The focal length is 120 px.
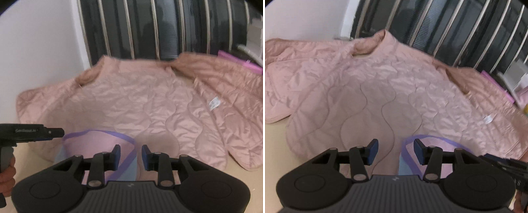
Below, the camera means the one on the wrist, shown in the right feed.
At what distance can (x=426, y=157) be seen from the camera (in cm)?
9.9

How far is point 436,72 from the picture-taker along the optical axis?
20.01 inches

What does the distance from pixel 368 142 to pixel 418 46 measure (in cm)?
57.8

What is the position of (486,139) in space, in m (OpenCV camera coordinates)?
(0.273, 0.086, 0.293)

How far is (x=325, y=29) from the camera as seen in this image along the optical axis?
0.388 m

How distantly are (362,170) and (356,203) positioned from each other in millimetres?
25

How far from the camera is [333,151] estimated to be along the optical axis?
8.3 cm

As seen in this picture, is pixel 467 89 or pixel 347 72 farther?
pixel 467 89

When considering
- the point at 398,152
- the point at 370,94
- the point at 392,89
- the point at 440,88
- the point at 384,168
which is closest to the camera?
the point at 384,168

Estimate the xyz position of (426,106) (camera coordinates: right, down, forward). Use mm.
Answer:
(75, -11, 296)

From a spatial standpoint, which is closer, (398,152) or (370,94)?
(398,152)

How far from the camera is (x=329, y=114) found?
0.596 feet

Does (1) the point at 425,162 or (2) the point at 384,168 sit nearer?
(1) the point at 425,162

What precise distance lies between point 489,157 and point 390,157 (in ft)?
0.583

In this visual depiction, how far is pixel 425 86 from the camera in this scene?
0.375 meters

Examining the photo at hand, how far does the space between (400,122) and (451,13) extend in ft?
2.039

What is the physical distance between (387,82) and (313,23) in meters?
0.377

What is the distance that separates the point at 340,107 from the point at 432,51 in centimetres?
55.6

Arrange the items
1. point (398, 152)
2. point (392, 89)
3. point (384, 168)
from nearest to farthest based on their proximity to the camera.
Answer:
point (384, 168)
point (398, 152)
point (392, 89)

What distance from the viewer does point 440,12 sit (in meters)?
0.437

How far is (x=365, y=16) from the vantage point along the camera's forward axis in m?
0.435

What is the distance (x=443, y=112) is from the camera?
306 mm

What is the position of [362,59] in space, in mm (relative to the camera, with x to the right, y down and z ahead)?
(-113, -174, 372)
